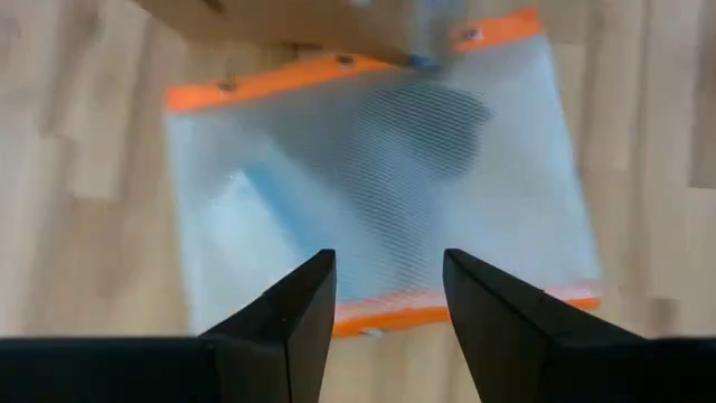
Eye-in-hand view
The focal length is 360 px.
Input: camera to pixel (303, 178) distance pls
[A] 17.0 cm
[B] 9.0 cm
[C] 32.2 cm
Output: C
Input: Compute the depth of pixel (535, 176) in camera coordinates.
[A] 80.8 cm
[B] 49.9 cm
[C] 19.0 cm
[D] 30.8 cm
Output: D
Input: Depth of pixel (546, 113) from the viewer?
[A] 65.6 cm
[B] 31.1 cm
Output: B
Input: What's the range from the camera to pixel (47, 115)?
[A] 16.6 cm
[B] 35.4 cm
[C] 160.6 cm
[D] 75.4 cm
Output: B
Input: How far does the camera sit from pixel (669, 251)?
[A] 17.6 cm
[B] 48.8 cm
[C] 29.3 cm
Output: C
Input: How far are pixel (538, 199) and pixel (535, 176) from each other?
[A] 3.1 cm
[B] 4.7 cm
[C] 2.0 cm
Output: C
